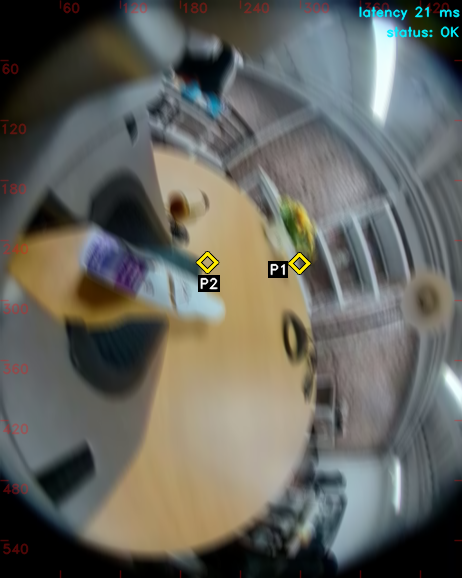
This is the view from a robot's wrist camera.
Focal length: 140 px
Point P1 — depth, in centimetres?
202.1 cm
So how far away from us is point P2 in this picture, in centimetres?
21.2 cm
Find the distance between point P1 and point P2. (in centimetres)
211.5 cm
